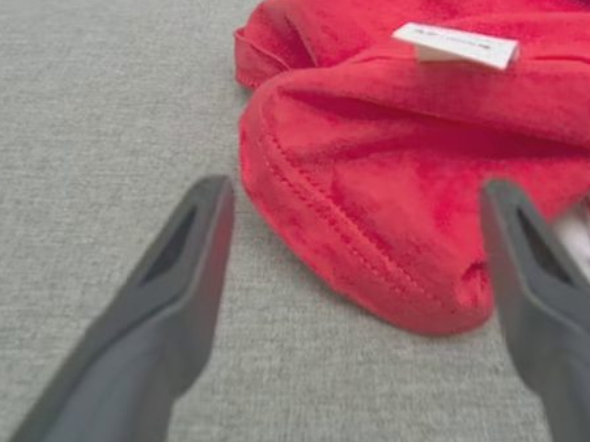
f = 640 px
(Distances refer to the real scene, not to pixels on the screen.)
The point at (x=80, y=390) and the point at (x=437, y=202): distance?
=> About 112 millimetres.
Please tell me the depth of the point at (x=246, y=357) as seen from the camera.
=> About 167 millimetres.
Need to know how much deeper the point at (x=437, y=202) is than the point at (x=80, y=390).
=> About 94 millimetres.
is the point at (x=450, y=211) further away than 89 millimetres from cam
Return a boolean.
=> True
What is the distance between the camera and the point at (x=135, y=77)?
=> About 259 millimetres.
How far away does the point at (x=340, y=292) sit from the point where this was shot?
=> About 174 millimetres.
From the camera, how far is the point at (x=296, y=213)?
=> About 172 millimetres.
How far is the point at (x=296, y=213) away from the point at (x=340, y=292)?
=> About 24 millimetres.
